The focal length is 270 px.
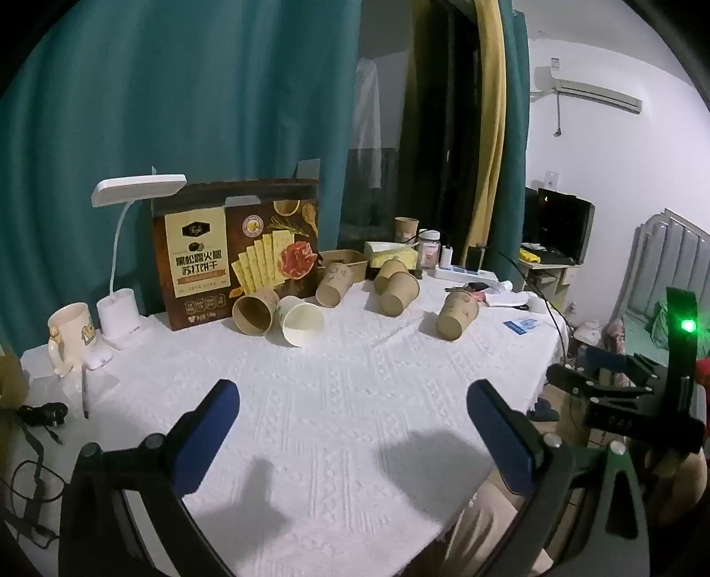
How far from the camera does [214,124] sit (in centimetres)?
41.8

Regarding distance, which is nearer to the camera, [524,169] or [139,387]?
[139,387]

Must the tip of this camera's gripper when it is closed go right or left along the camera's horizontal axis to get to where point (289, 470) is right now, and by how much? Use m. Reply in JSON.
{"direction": "left", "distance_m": 0.063}

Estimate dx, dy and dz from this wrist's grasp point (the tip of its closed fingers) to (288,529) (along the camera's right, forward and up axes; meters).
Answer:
(-0.056, 0.043, -0.165)

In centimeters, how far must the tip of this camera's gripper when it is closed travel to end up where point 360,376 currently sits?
26.2

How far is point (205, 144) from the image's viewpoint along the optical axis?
42.7 centimetres

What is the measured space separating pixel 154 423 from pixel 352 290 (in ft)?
1.672

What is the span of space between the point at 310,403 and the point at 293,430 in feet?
0.159

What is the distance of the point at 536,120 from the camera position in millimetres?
1472

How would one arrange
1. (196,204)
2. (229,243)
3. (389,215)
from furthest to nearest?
(389,215) → (229,243) → (196,204)

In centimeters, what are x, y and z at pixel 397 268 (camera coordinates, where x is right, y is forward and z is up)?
(10.8, 63.2, 8.2)

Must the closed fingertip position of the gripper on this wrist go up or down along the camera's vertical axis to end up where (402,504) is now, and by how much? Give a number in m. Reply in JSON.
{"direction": "down", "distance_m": 0.158}

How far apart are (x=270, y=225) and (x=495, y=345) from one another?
48.3 centimetres

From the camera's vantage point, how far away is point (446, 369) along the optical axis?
0.402 meters

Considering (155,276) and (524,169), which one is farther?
(524,169)

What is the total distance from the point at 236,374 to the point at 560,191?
2.331 m

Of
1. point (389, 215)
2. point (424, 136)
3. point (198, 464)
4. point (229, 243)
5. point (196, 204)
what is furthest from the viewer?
point (389, 215)

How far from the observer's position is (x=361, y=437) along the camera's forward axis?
0.283 meters

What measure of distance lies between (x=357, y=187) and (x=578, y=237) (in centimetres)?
151.1

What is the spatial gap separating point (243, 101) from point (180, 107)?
0.486 ft

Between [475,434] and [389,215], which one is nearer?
[475,434]

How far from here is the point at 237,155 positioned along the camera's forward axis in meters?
0.496

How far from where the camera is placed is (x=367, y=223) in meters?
1.459

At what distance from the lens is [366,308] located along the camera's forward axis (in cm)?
57.4

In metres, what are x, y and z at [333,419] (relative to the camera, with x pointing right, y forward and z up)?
(-0.023, 0.307, -0.139)

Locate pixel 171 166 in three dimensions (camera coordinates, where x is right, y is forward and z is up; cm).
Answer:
(-35.6, 40.1, 27.0)

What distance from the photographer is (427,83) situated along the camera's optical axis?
103.0 centimetres
